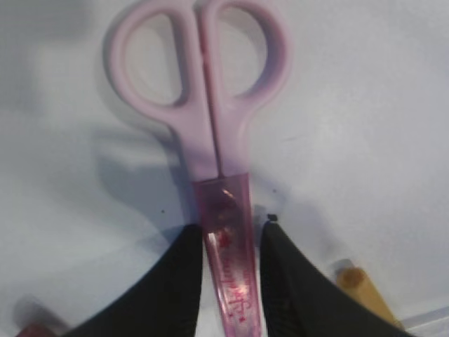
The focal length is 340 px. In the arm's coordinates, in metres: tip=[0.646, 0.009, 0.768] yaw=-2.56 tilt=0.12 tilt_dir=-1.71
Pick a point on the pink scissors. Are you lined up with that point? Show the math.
Pink scissors: pixel (210, 140)
Where the gripper would land: (231, 248)
Gap right in the image: about -0.007 m
Gap up in the image: about 0.040 m
Image right, in the arm's axes = (cos(yaw), sin(yaw)) = (cos(-2.56), sin(-2.56)) = (-0.836, -0.549)
Image up, in the arm's axes = (-sin(yaw), cos(yaw)) = (0.549, -0.836)
Move = gap right * image right + gap up * image up = -0.007 * (-0.836, -0.549) + 0.040 * (0.549, -0.836) = (0.028, -0.030) m
New position = tip + move = (0.646, 0.009) + (0.028, -0.030) = (0.674, -0.021) m
Distance to move = sqrt(0.028^2 + (-0.030)^2) = 0.041 m
Lined up (within 0.02 m)? 0.041 >= 0.02, so no
